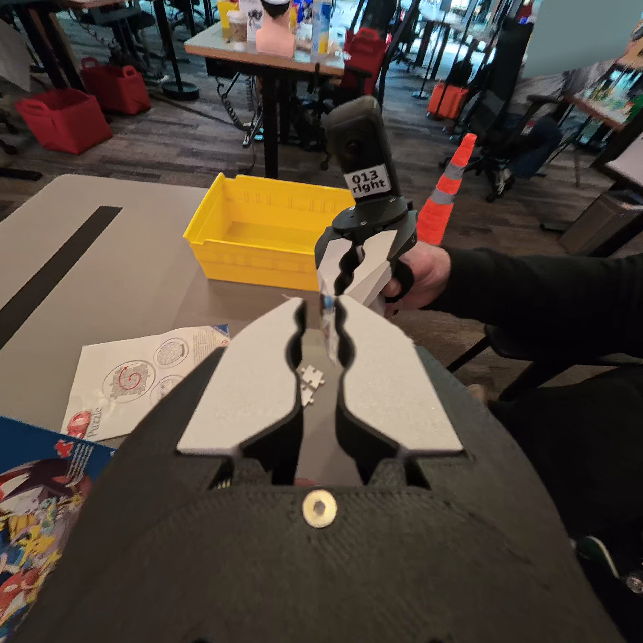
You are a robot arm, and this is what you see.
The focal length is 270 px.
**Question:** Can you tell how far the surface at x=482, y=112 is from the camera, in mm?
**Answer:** 2179 millimetres

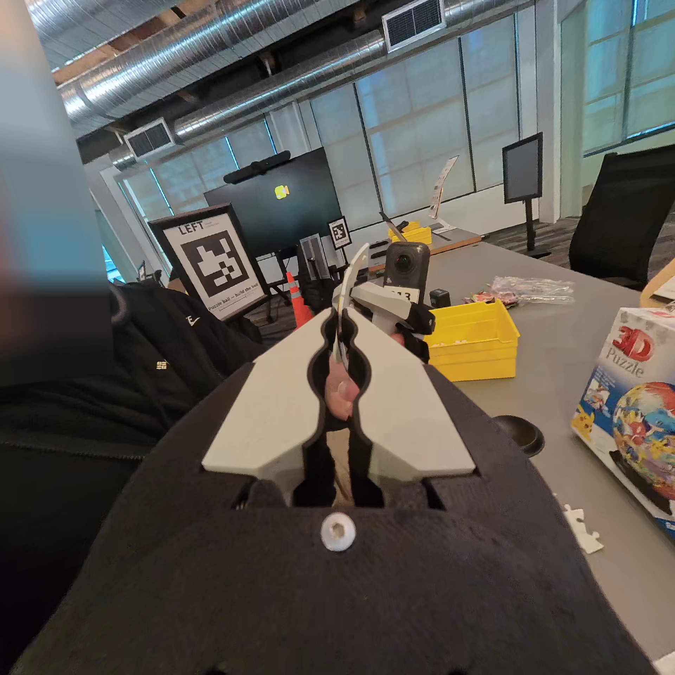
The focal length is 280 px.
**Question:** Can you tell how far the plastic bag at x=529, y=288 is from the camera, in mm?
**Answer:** 895 millimetres

